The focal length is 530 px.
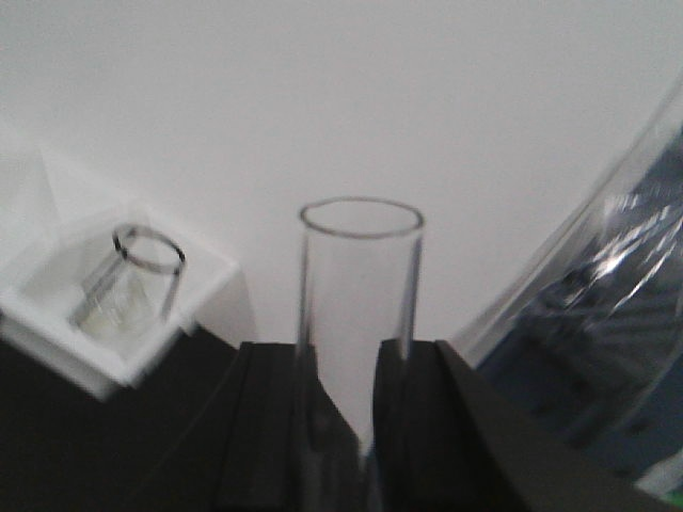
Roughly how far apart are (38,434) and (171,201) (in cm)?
31.5

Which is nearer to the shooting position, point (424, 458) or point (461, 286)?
point (424, 458)

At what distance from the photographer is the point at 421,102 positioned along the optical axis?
63.1 centimetres

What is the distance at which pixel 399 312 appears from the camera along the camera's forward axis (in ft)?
0.361

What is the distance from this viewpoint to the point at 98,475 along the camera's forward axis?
1.602 feet

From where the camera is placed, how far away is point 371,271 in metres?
0.109

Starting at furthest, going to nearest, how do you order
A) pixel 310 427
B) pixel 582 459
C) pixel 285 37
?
pixel 285 37, pixel 310 427, pixel 582 459

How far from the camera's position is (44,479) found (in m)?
0.454

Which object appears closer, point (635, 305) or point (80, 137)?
point (635, 305)

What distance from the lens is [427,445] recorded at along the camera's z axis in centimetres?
8.4

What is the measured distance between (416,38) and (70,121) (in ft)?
1.458

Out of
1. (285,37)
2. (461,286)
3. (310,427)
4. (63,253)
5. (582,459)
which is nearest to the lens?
(582,459)

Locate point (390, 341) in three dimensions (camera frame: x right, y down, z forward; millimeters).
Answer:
(10, 21, 107)

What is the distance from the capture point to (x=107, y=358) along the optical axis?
0.526 metres

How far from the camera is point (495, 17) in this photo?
599mm

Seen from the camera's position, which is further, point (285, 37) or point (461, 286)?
point (461, 286)

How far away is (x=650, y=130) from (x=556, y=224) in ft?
0.479

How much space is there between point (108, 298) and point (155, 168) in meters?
0.185

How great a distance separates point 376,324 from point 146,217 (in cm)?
65.1

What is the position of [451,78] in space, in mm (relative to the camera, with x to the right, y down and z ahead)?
(129, -189, 621)

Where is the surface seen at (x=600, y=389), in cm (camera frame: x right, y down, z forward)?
(29.5, 17.1, 61.0)

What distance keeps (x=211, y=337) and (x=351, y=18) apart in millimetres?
461

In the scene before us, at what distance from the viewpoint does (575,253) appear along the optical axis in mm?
618
